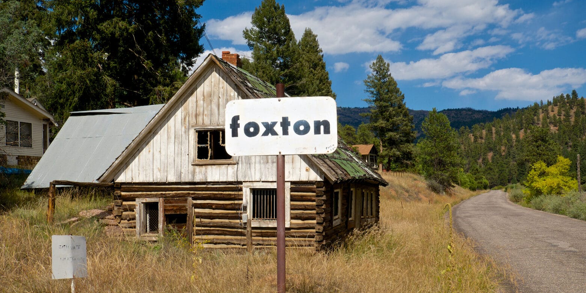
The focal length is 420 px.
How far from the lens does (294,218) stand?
38.6 ft

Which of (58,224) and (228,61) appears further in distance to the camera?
(228,61)

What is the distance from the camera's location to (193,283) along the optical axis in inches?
251

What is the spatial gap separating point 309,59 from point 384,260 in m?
40.5

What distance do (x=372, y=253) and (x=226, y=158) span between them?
649 centimetres

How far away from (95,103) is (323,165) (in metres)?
22.3

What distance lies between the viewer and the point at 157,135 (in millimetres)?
12849

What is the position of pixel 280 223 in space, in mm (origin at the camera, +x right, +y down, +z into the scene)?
(-113, 707, 3876)

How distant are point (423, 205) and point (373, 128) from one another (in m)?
27.8

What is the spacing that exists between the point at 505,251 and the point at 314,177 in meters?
7.27

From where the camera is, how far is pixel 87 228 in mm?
12218

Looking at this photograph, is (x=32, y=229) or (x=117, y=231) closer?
(x=32, y=229)

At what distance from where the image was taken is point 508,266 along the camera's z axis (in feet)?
35.1

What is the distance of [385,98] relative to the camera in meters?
60.4

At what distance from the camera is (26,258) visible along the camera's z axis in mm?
7828

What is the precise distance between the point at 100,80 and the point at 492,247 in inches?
948

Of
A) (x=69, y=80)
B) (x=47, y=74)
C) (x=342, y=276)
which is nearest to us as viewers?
(x=342, y=276)

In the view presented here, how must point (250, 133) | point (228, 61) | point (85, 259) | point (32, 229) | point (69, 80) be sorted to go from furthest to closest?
point (69, 80)
point (228, 61)
point (32, 229)
point (85, 259)
point (250, 133)

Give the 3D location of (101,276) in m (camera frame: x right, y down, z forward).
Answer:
(-3.04, 2.06, 6.75)

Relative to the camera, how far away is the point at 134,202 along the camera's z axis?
1309 cm

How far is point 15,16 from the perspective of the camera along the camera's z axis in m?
32.8

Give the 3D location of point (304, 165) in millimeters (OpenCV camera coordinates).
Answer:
(309, 508, 11569)

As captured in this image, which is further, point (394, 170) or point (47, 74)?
point (394, 170)
